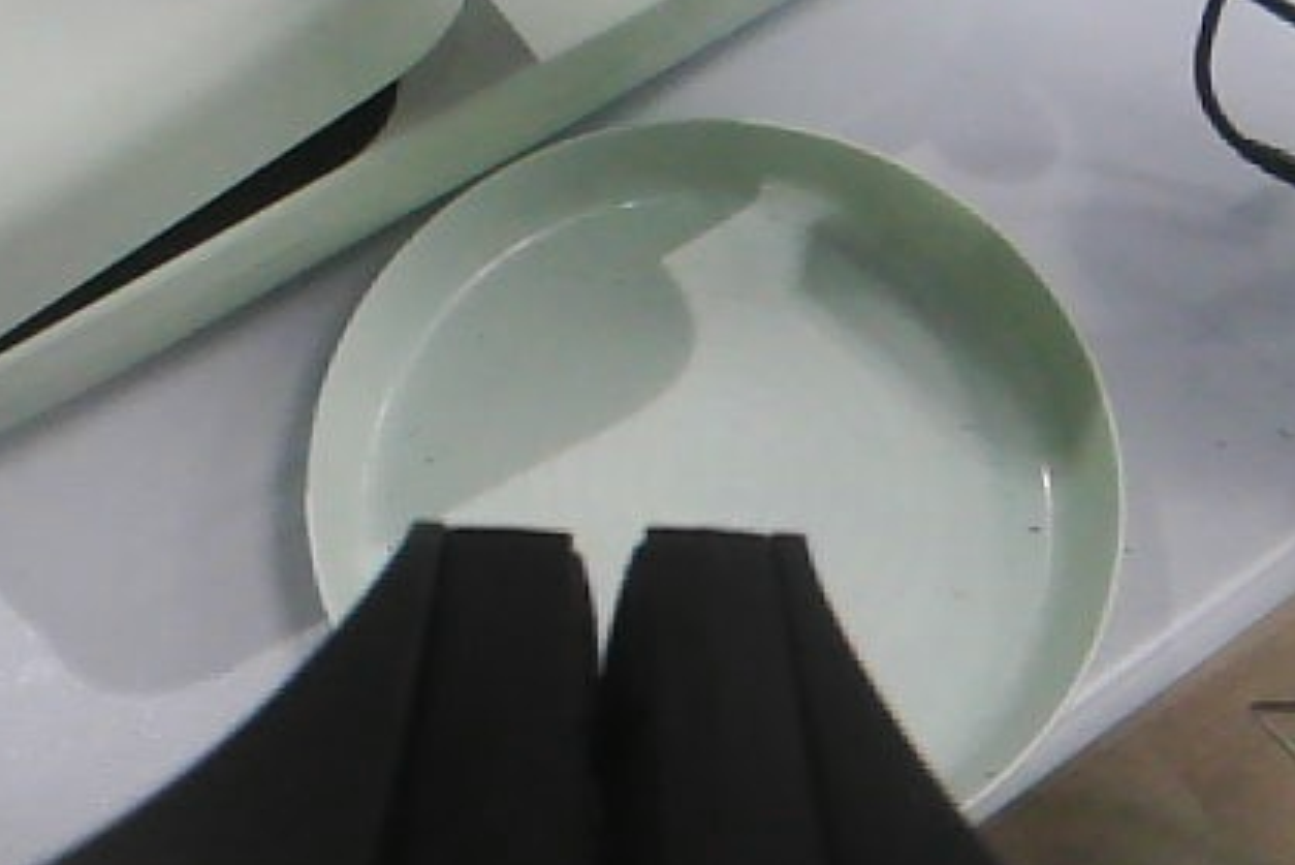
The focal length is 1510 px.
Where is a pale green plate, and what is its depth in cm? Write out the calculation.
Position in the image: (673, 323)
Edge pixels: (360, 309), (1117, 535)
Size in the image = sqrt((1117 - 360)^2 + (535 - 309)^2) = 790 px
Physical size ≈ 18.1 cm
Depth = focal length * physical size / size in the image = 1510 * 18.1 / 790 = 34.6 cm
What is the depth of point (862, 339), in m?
0.375
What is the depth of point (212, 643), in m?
0.349
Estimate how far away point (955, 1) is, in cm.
43.2
